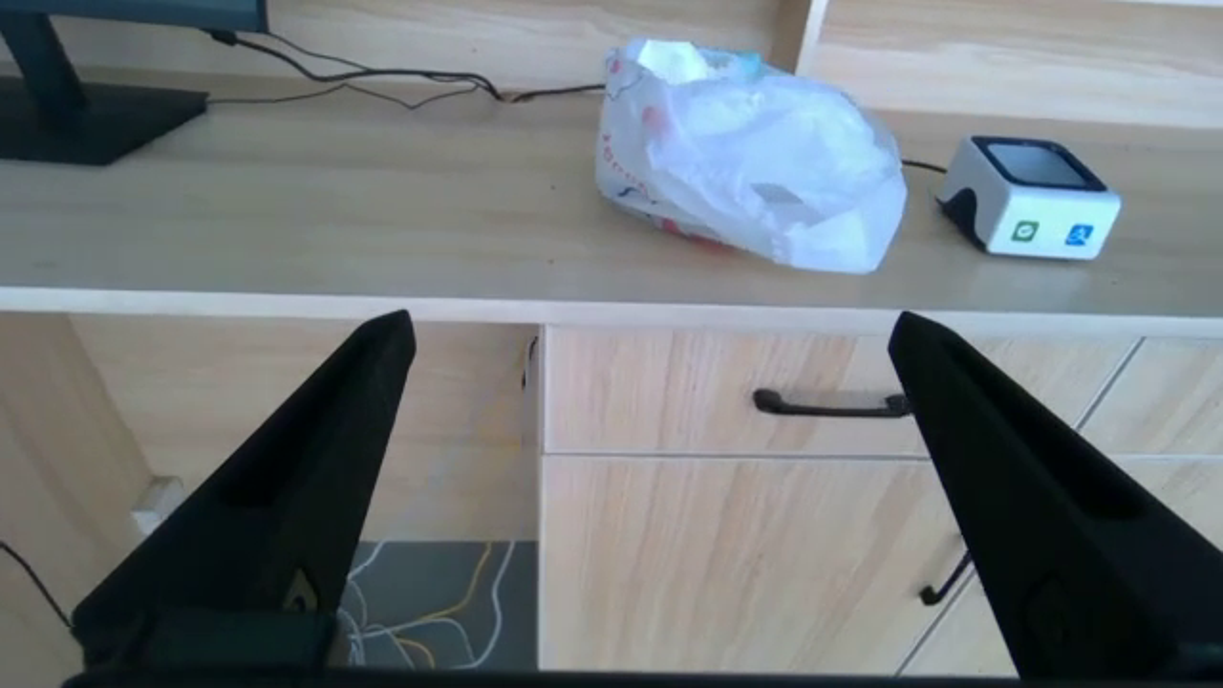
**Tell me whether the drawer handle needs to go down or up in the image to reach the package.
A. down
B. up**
B. up

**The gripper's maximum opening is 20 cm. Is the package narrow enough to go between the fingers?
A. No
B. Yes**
B. Yes

